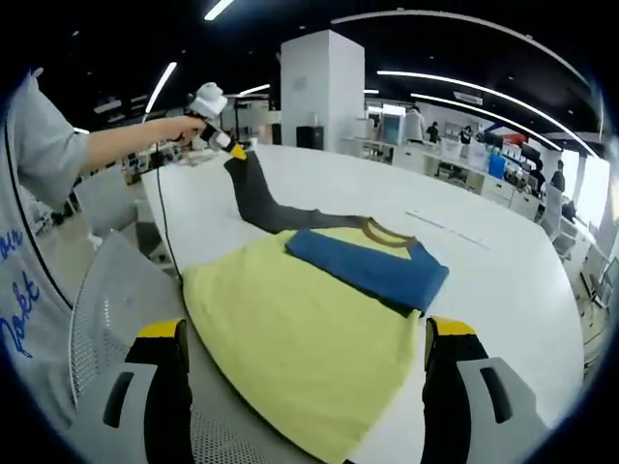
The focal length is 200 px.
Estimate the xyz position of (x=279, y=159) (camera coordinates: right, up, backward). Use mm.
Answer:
(-164, 444, -1169)

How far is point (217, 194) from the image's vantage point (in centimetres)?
68.2

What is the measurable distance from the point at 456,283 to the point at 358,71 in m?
3.643

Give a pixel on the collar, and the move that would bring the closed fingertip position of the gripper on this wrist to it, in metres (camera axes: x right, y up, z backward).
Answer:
[387, 232], offset (0.180, 0.056, -0.331)

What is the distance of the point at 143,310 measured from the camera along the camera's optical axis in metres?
0.211

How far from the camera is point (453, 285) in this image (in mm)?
306

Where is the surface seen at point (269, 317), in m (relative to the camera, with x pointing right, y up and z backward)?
(-0.052, -0.119, -0.269)

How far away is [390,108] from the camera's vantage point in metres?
4.306

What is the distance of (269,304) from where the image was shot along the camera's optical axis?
0.950 feet

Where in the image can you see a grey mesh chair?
(106, 309)

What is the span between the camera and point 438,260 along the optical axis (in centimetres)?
37.2

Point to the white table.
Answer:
[504,280]

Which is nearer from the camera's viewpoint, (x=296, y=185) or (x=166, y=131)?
(x=166, y=131)

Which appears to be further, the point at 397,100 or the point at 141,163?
the point at 397,100

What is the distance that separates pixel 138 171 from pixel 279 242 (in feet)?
18.636

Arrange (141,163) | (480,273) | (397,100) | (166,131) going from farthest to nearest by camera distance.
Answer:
(397,100) > (141,163) > (480,273) > (166,131)

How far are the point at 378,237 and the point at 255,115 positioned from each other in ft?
20.646

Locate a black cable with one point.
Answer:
(166, 234)

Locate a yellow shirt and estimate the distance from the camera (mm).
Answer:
[300, 338], 240 mm

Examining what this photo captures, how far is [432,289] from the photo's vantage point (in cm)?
28.9

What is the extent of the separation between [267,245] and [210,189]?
1.561 ft

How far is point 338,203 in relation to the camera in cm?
60.8
